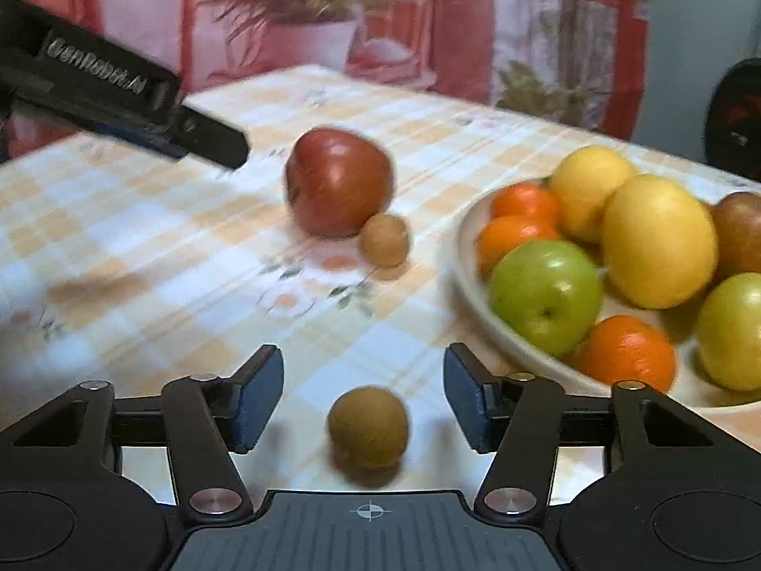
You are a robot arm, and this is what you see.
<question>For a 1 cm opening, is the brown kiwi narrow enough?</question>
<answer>no</answer>
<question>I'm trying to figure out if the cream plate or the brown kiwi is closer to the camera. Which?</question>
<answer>That's the brown kiwi.</answer>
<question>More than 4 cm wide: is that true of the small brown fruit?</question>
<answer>no</answer>
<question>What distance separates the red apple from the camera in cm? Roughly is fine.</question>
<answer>Roughly 25 cm from the viewpoint.</answer>
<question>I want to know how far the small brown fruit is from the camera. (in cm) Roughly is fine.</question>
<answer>Around 24 cm.</answer>
